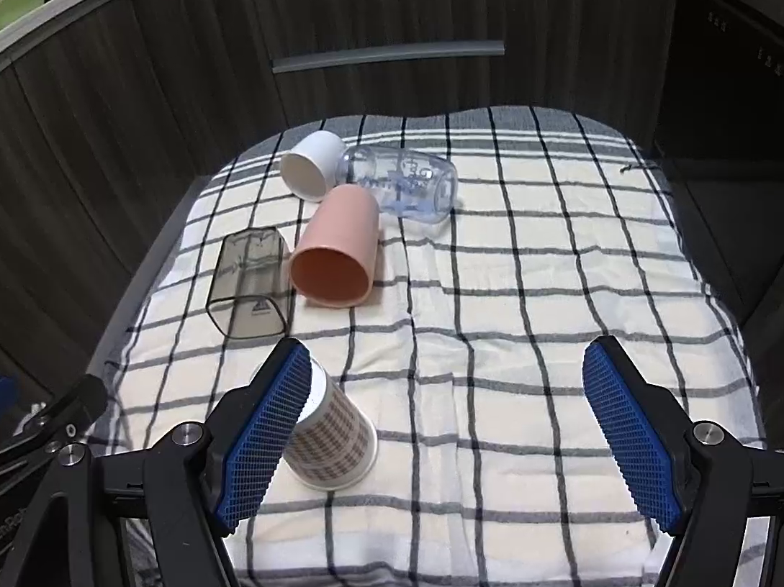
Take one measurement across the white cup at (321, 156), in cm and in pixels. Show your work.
True size: about 8.5 cm
Edge pixels: (289, 189), (340, 138)
Size in pixels = sqrt((340 - 289)^2 + (189 - 138)^2) = 72 px
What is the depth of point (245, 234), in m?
0.39
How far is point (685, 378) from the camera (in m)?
0.31
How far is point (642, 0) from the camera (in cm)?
86.2
